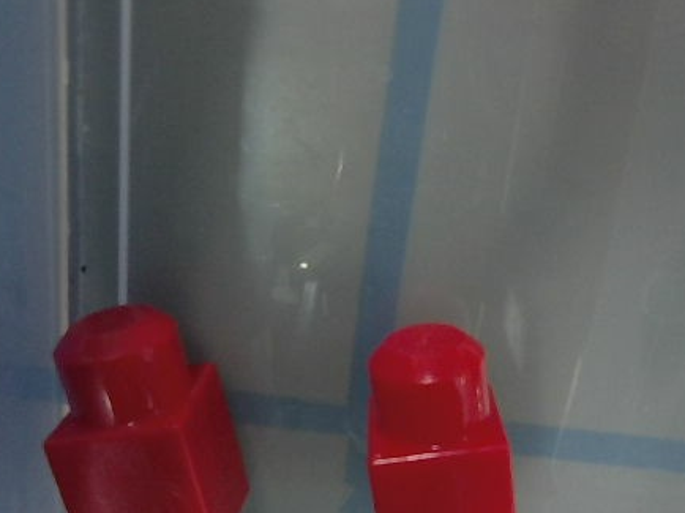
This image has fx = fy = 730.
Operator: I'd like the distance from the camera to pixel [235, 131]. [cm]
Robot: around 17.4 cm
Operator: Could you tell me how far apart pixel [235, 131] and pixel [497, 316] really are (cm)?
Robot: around 7.9 cm
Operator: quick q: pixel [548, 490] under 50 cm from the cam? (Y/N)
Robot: Y
